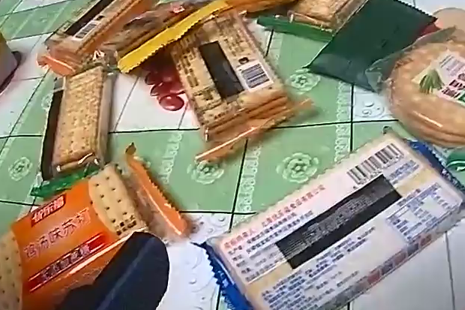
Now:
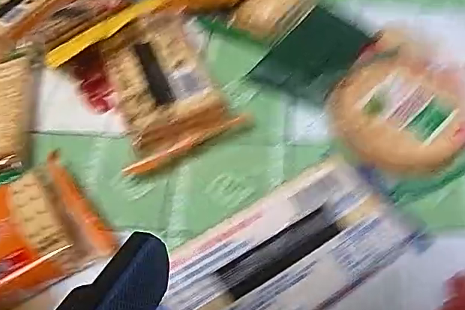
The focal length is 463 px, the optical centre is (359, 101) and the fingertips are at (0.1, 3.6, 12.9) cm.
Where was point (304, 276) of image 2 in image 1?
[361, 243]
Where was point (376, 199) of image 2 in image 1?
[432, 168]
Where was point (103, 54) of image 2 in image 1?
[174, 57]
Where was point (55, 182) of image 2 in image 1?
[131, 173]
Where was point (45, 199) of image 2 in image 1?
[122, 189]
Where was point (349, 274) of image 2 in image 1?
[406, 239]
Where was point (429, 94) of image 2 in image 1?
out of view
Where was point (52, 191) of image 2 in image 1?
[128, 182]
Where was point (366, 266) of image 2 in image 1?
[422, 231]
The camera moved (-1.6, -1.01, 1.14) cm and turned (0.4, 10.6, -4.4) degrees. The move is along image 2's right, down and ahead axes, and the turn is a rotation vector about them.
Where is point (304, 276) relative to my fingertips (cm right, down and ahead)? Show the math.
Same point in image 1: (361, 243)
Lens distortion: too large to triangulate
Estimated depth ≈ 17.2 cm
Right of the camera ≈ -2.2 cm
Down from the camera ≈ 6.9 cm
Offset = (right, down, depth) − fingertips = (-2.2, 6.9, 17.2) − (0.1, 3.6, 12.9) = (-2.3, 3.3, 4.3) cm
Would closing now pinch that exact spot? no
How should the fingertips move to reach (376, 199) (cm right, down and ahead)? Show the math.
Same point in image 1: (432, 168)
Lens distortion: small
Without the rotation = (432, 168) rotated by (-0.4, -10.6, 4.4) degrees = (340, 173)
Parallax in x = 340 − 376 = -36 px
Pixels from centre = 340 − 359 = -19 px
Depth = (focal length × move right − pixels from centre × move ahead) ÷ parallax = (463 × (-1.6) − (-19) × 1.14) ÷ (-36) = (-740.8 − (-21.66)) ÷ (-36) = -719.14 ÷ (-36) = 20.0 cm
Right of the camera = (x − centre x) × depth ÷ focal length = (376 − 359) × 20.0 ÷ 463 = 0.7 cm
Down from the camera = (y − centre y) × depth ÷ focal length = (199 − 101) × 20.0 ÷ 463 = 4.2 cm
Offset = (right, down, depth) − fingertips = (0.7, 4.2, 20.0) − (0.1, 3.6, 12.9) = (0.6, 0.6, 7.1) cm
Would closing now pinch that exact spot? no
